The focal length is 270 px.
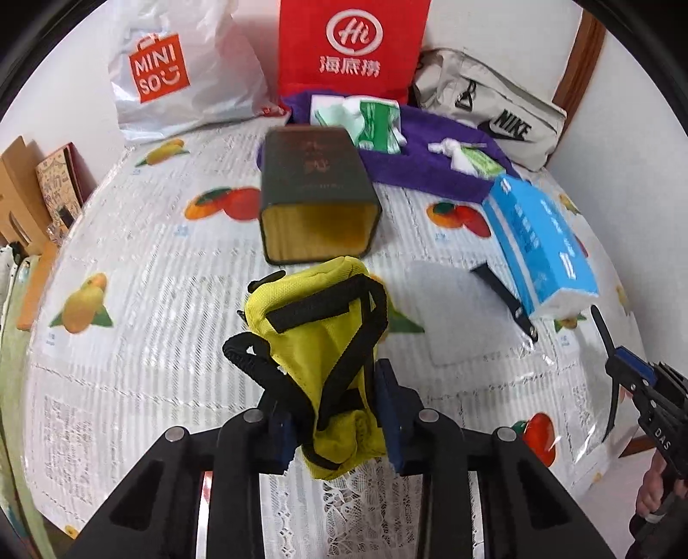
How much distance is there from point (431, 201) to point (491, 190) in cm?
8.2

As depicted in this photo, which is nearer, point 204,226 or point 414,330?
point 414,330

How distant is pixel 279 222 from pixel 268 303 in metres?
0.07

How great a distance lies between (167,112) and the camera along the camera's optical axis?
0.24m

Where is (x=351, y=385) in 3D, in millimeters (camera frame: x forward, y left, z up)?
(107, -5, -36)

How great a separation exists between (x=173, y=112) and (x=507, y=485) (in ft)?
1.53

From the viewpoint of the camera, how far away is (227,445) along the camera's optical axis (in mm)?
62

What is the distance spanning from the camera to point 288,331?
10.7 cm

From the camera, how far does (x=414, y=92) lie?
0.37 metres

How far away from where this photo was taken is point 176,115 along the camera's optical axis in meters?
0.26

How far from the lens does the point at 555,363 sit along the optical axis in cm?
18.5

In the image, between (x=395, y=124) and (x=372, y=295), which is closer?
(x=372, y=295)

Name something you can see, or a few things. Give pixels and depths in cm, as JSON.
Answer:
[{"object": "yellow pouch", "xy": [314, 327], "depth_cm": 11.1}, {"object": "fruit-print tablecloth", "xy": [128, 387], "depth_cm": 13.4}, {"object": "dark tin box", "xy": [318, 207], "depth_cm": 15.6}]

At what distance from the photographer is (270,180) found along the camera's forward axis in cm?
16.0

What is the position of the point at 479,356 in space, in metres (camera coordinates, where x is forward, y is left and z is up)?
(0.182, -0.108, -0.045)

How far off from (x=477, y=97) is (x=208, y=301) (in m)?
0.51

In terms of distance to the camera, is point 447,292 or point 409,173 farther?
point 409,173

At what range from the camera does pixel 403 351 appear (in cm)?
17.8
